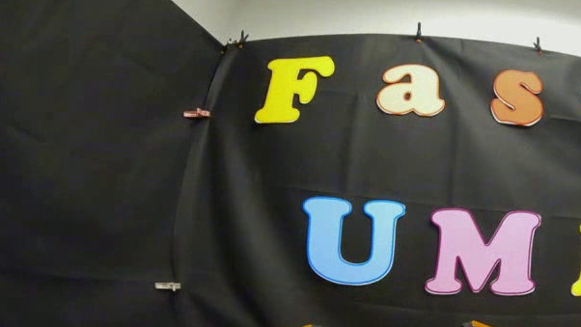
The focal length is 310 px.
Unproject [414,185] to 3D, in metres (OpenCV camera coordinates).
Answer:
(0.385, 0.078, 0.921)

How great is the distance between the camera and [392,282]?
33.54 inches

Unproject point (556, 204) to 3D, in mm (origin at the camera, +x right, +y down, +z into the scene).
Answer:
(804, 137, 697)

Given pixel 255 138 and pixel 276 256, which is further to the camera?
pixel 255 138

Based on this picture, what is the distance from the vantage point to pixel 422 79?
1.036 metres

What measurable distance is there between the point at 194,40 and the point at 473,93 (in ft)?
3.931

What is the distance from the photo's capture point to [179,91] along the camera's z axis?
1.212 metres

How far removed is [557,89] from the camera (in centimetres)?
79.6

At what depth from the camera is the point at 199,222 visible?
1.184 meters

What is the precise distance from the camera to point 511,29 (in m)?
1.164

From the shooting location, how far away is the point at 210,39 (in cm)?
138.7

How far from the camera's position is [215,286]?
3.537 ft

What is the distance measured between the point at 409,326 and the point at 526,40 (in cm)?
134.3

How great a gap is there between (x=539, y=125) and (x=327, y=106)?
767 millimetres

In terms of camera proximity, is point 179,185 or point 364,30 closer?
point 179,185

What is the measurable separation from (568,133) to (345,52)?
93.3 cm

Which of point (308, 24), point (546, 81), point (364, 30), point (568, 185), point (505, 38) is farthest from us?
point (308, 24)

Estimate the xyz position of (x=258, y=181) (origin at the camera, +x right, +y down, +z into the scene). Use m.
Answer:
(-0.123, 0.074, 1.158)

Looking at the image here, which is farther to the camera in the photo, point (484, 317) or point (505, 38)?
point (505, 38)

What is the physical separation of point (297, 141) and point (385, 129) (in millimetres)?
319

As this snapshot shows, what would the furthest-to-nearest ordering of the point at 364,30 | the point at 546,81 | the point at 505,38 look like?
the point at 364,30
the point at 505,38
the point at 546,81

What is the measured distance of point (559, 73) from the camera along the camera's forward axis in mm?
807

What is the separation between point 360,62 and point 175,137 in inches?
31.40
